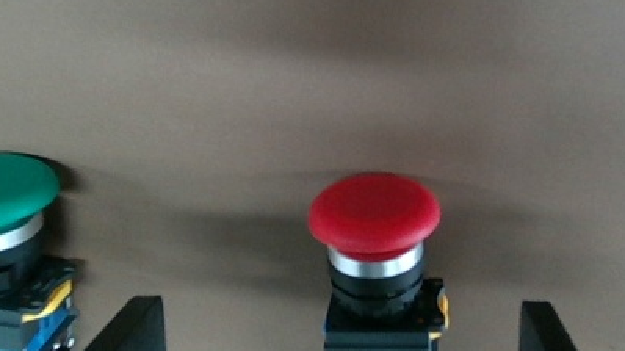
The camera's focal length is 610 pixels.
How far apart are the fingertips and the red cap near [376, 215]?
[A] 3 cm
[B] 1 cm
[A] 3 cm
